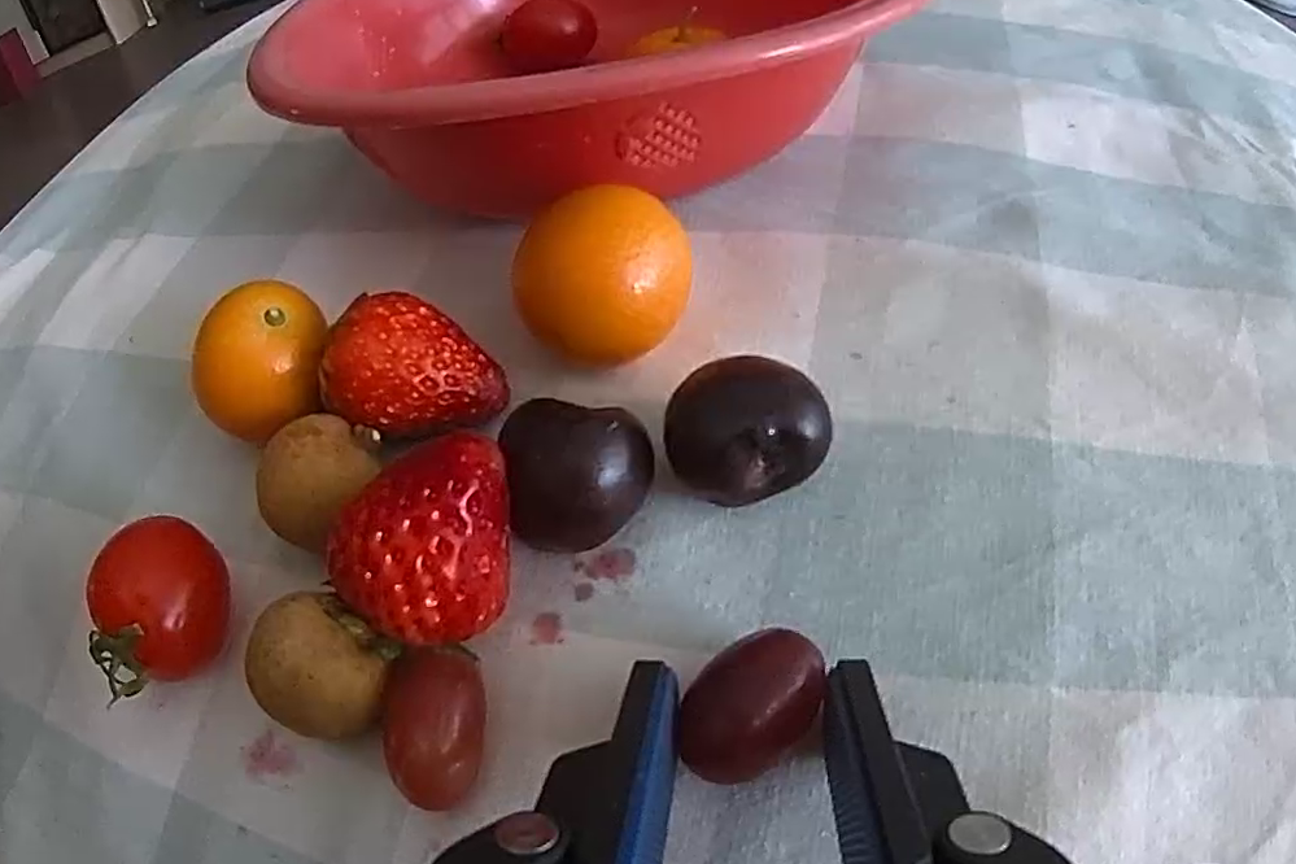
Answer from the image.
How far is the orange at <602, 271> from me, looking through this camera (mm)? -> 150 mm
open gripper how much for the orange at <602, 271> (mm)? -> 37 mm
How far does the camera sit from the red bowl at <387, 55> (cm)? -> 22 cm
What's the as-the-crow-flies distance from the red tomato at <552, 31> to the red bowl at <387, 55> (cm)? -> 6 cm
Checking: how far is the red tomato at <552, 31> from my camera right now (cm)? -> 24 cm
